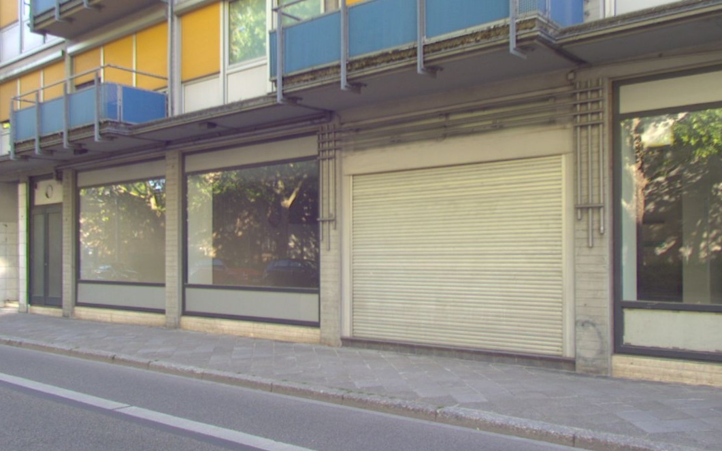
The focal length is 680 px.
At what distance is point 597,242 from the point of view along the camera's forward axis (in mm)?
8098

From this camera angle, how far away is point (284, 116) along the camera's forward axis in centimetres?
1084

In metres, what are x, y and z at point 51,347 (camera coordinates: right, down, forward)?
(-5.36, 2.05, 11.34)

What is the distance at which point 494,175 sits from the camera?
9059 mm

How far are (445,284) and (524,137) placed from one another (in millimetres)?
2148

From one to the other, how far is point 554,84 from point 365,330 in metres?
4.28

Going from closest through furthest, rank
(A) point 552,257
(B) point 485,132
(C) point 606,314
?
(C) point 606,314 < (A) point 552,257 < (B) point 485,132

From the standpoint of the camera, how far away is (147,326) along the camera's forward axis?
1337 centimetres

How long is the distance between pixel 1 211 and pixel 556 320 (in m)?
15.5

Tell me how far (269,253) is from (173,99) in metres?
8.15

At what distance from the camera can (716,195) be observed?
1252 centimetres

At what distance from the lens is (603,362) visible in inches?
316

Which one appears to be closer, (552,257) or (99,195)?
(552,257)

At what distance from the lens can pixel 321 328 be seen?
1056 cm

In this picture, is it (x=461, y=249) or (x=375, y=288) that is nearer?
(x=461, y=249)

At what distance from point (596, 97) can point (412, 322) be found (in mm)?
3767

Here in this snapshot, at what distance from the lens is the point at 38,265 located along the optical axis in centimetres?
1640

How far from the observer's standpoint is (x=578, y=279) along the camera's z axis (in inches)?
325

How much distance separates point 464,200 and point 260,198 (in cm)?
1178

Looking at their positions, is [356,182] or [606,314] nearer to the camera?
[606,314]

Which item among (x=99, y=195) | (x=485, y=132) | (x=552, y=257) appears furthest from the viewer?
(x=99, y=195)

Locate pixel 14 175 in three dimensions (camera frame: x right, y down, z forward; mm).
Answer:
(-8978, -1284, 17010)

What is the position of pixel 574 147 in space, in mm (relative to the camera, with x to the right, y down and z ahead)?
(2543, -900, 8388)
